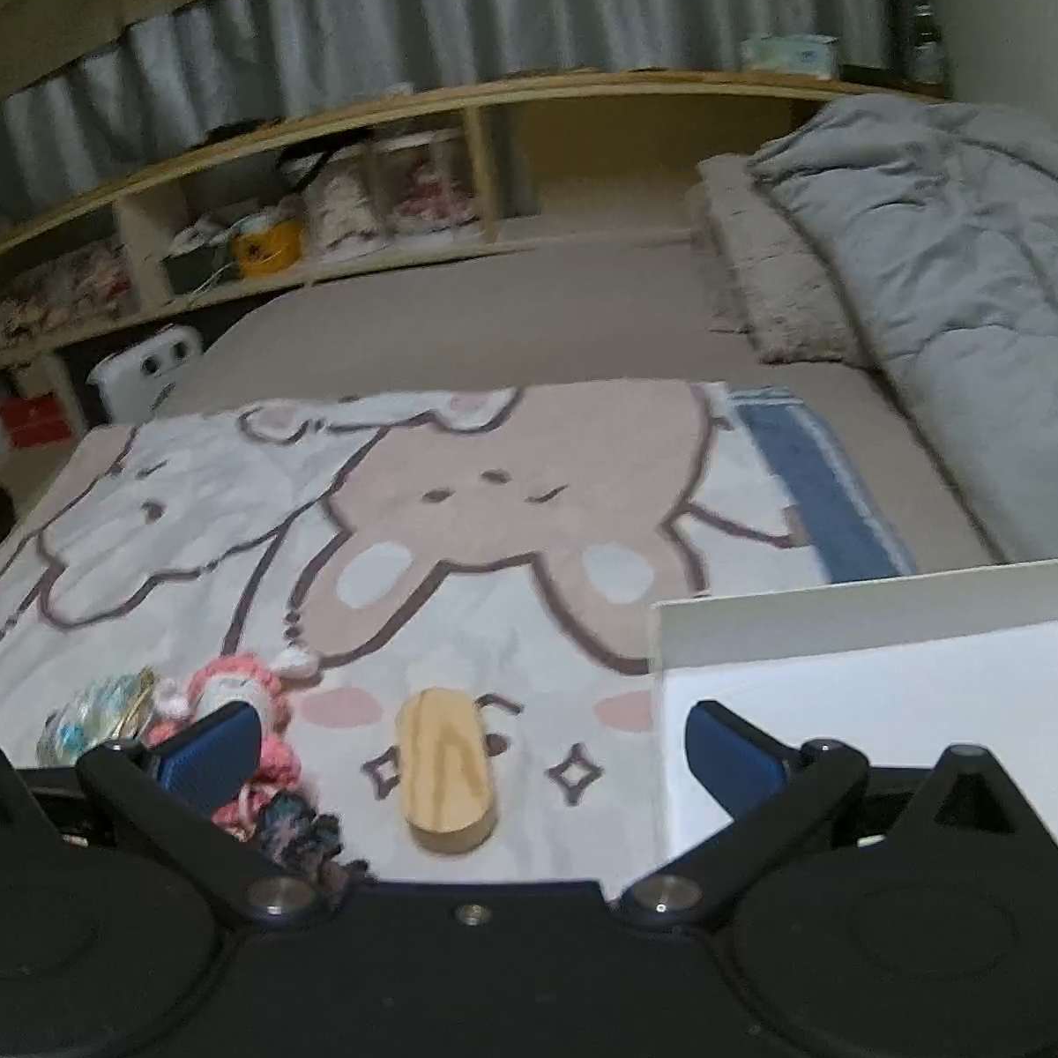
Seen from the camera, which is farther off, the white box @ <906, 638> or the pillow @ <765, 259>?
pillow
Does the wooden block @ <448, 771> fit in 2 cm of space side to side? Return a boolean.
False
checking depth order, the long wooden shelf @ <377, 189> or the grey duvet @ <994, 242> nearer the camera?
grey duvet
